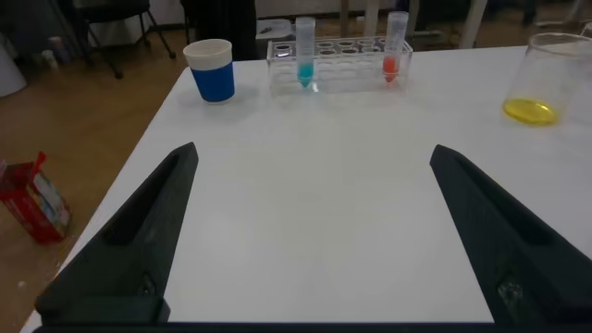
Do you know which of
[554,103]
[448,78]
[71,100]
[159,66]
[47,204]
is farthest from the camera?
[159,66]

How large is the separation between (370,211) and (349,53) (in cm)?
32.0

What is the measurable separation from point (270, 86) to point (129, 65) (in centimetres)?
253.2

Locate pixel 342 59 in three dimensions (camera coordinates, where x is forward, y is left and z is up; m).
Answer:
(0.539, -0.093, 0.191)

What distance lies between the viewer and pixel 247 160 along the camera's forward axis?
1.339ft

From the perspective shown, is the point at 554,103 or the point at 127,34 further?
the point at 127,34

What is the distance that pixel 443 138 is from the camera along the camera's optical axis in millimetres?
422

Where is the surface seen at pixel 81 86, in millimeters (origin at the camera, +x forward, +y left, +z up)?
(2282, 1614, 610)

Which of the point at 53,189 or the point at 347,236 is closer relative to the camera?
the point at 347,236

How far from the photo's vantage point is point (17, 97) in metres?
2.21

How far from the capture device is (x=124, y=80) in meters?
2.32

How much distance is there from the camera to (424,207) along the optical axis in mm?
334

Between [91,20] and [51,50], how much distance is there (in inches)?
30.64

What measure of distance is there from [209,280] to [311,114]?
30.0 cm

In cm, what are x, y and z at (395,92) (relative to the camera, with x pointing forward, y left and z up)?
(52.3, -18.3, 12.7)

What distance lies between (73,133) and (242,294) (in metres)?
2.02

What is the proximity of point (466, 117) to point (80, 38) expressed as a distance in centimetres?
284.6

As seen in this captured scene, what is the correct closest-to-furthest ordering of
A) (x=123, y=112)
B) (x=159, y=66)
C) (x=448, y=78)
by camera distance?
(x=448, y=78)
(x=123, y=112)
(x=159, y=66)

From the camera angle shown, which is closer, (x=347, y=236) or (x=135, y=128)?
(x=347, y=236)

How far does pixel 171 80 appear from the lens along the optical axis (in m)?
2.27

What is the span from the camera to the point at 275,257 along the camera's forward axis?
0.977 feet

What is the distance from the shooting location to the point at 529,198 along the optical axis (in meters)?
0.33

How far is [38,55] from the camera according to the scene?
8.602 feet
